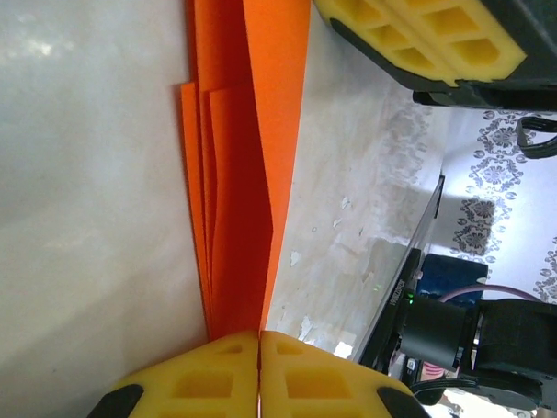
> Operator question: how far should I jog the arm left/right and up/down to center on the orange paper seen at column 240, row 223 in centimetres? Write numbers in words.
Left zero centimetres and up four centimetres.
